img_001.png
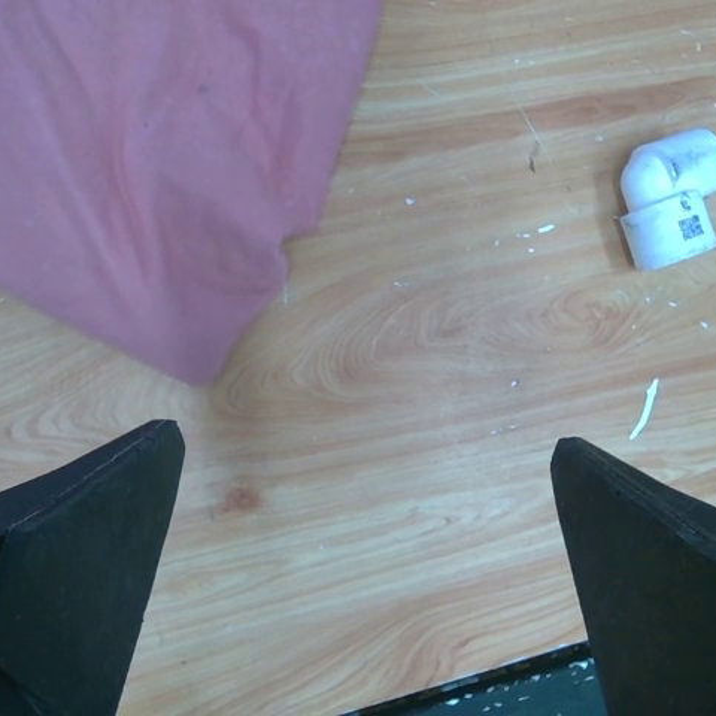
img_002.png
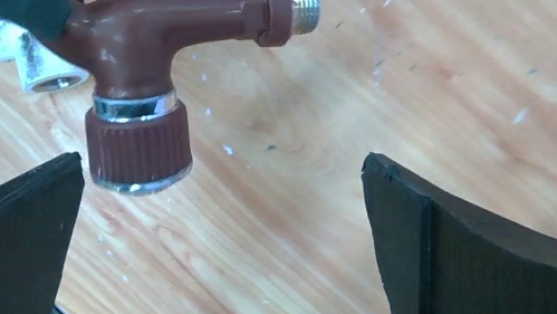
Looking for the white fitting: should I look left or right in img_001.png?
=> right
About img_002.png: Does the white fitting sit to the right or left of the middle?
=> left
